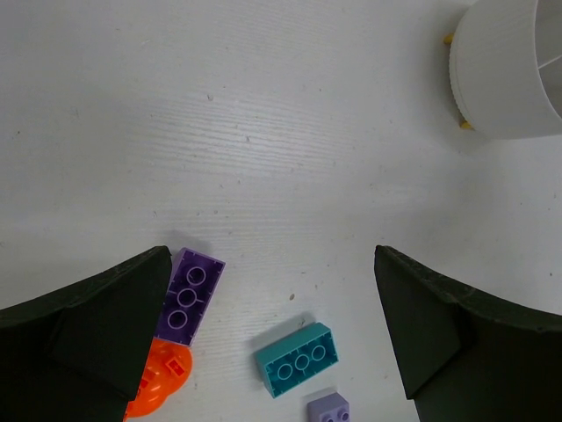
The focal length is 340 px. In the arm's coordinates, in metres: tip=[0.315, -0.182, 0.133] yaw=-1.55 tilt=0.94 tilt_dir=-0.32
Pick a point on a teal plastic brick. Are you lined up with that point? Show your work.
Teal plastic brick: at (301, 355)
Where the gripper would land if lowered vertically: (208, 234)
Gap right in the picture ~ 0.071 m
Gap up in the picture ~ -0.099 m
Picture right, in the arm's axes = (cos(yaw), sin(yaw)) = (cos(-1.55), sin(-1.55)) = (0.021, -1.000)
Picture up, in the arm's axes = (-sin(yaw), cos(yaw)) = (1.000, 0.021)
Move = gap right * picture right + gap up * picture up = 0.071 * (0.021, -1.000) + (-0.099) * (1.000, 0.021) = (-0.098, -0.073) m
New position = tip + move = (0.315, -0.182) + (-0.098, -0.073) = (0.217, -0.255) m
Distance to move = sqrt((-0.098)**2 + (-0.073)**2) = 0.122 m
Lined up (within 0.02 m)? 0.122 >= 0.02, so no
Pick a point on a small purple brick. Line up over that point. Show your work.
Small purple brick: at (330, 408)
Where the gripper would land if lowered vertically: (208, 234)
Gap right in the picture ~ 0.104 m
Gap up in the picture ~ -0.156 m
Picture right, in the arm's axes = (cos(yaw), sin(yaw)) = (cos(-1.55), sin(-1.55)) = (0.021, -1.000)
Picture up, in the arm's axes = (-sin(yaw), cos(yaw)) = (1.000, 0.021)
Move = gap right * picture right + gap up * picture up = 0.104 * (0.021, -1.000) + (-0.156) * (1.000, 0.021) = (-0.154, -0.107) m
New position = tip + move = (0.315, -0.182) + (-0.154, -0.107) = (0.161, -0.289) m
Distance to move = sqrt((-0.154)**2 + (-0.107)**2) = 0.188 m
Lined up already (within 0.02 m)? 0.188 >= 0.02, so no
